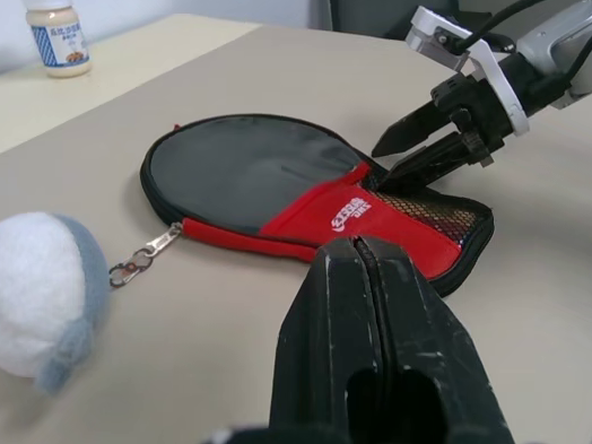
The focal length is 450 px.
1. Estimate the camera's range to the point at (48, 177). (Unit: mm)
About 383 mm from the camera.
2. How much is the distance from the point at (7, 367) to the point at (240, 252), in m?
Around 0.137 m.
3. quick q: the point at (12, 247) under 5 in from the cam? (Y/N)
N
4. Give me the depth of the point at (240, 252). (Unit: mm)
Approximately 295 mm.
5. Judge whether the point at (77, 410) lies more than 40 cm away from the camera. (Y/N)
N
